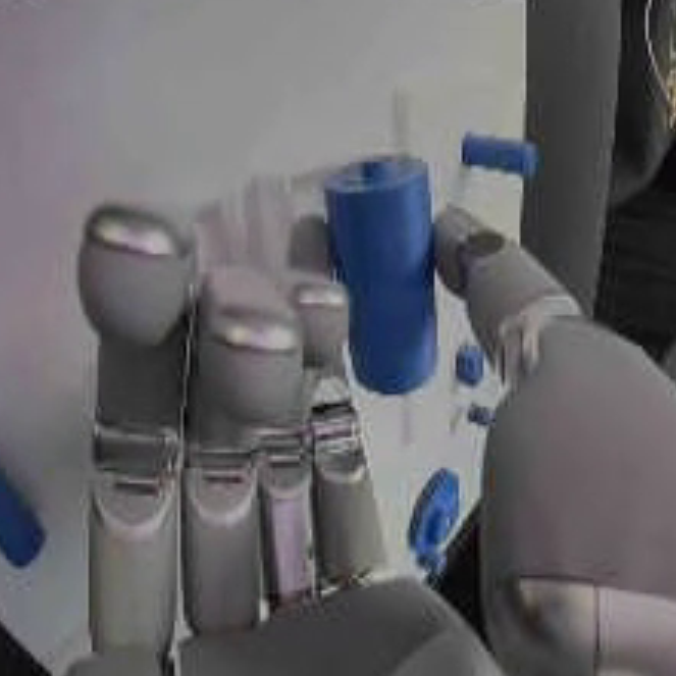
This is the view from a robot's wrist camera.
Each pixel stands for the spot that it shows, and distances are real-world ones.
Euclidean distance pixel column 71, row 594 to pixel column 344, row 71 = 0.20 meters
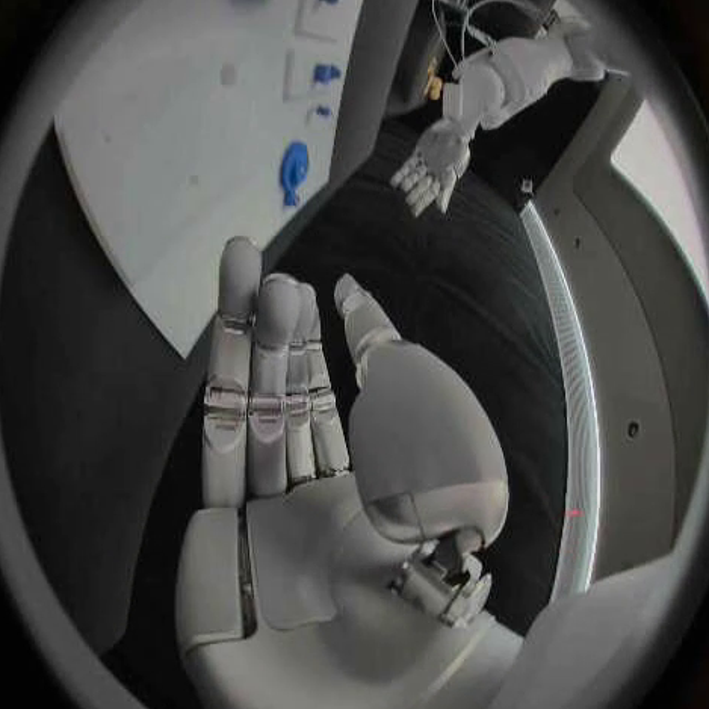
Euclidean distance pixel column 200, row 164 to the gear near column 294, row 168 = 0.15 meters
